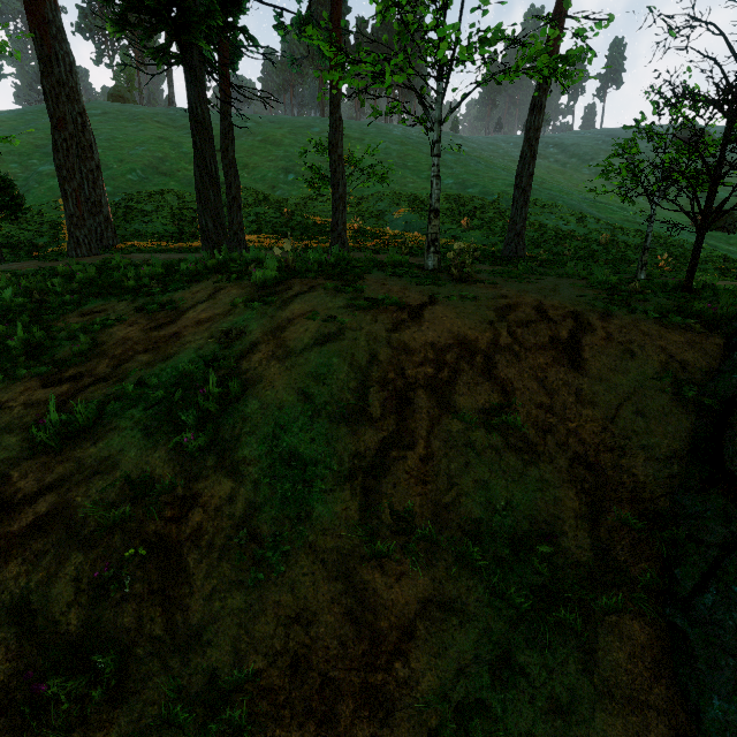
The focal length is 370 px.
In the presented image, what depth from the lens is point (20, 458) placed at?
13.6ft

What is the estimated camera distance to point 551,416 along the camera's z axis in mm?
4328

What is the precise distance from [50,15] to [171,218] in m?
11.3

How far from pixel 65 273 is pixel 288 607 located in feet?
42.4

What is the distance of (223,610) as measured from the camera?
330 centimetres

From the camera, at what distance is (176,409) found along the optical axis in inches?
170

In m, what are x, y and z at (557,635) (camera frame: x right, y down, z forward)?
(1.79, 2.52, 3.48)

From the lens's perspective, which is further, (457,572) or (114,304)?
(114,304)

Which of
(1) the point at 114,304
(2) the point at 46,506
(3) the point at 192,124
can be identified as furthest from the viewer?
(3) the point at 192,124

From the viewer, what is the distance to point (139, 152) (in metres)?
38.9

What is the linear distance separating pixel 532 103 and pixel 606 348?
15.4 m

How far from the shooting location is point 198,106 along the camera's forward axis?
12.3 metres

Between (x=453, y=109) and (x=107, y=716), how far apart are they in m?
11.0

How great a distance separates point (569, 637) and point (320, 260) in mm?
8497

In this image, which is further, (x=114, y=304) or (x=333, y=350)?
(x=114, y=304)

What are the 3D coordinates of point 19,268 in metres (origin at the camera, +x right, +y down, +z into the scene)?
(-12.83, -3.66, 13.53)

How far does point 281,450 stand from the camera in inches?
152

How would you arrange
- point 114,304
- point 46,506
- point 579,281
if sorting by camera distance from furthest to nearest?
1. point 579,281
2. point 114,304
3. point 46,506

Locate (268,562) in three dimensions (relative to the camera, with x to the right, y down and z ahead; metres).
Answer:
(-0.94, 1.83, 3.48)

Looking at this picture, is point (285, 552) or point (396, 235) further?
point (396, 235)

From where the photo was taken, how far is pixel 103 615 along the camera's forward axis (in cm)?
314

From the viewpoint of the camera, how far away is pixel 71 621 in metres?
3.09

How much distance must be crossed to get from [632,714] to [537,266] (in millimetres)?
14668
